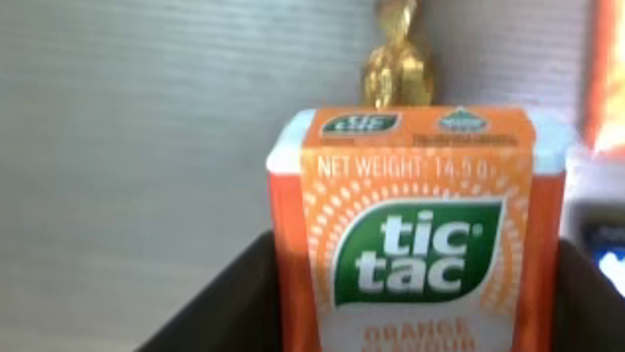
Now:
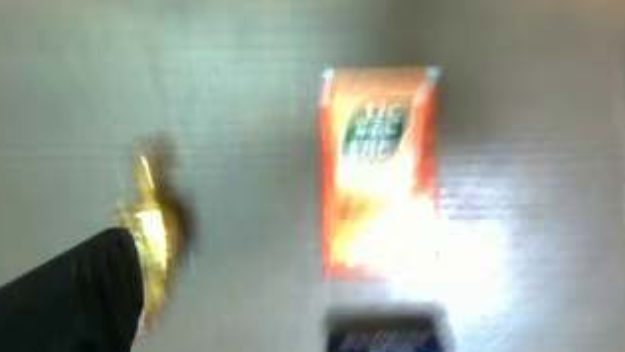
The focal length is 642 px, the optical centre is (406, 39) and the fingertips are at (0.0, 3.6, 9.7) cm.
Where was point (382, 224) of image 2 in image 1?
out of view
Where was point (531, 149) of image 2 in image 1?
out of view
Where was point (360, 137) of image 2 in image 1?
out of view
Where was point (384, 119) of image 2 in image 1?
out of view
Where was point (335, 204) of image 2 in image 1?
[608, 78]
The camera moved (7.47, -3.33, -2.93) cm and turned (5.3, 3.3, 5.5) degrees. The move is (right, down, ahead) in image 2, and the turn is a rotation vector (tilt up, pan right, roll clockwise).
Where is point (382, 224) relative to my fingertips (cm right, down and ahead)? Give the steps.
Same point in image 1: out of view, so can't triangulate
Estimated depth ~ 21.4 cm
Right of the camera = (x - centre x) * depth / focal length = (382 - 406) * 21.4 / 642 = -0.8 cm
Down from the camera = (y - centre y) * depth / focal length = (224 - 39) * 21.4 / 642 = 6.2 cm
Offset = (right, down, depth) - fingertips = (-0.8, 6.2, 21.4) - (0.0, 3.6, 9.7) = (-0.8, 2.6, 11.7) cm
If I closed now, would that point be between the fingertips? no
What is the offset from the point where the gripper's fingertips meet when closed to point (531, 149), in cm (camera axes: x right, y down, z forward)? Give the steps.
Same point in image 1: out of view, so can't triangulate
Estimated depth ~ 22.9 cm
Right of the camera = (x - centre x) * depth / focal length = (531 - 406) * 22.9 / 642 = 4.5 cm
Down from the camera = (y - centre y) * depth / focal length = (149 - 39) * 22.9 / 642 = 3.9 cm
Offset = (right, down, depth) - fingertips = (4.5, 3.9, 22.9) - (0.0, 3.6, 9.7) = (4.5, 0.3, 13.2) cm
If I closed now, would that point be between the fingertips? no
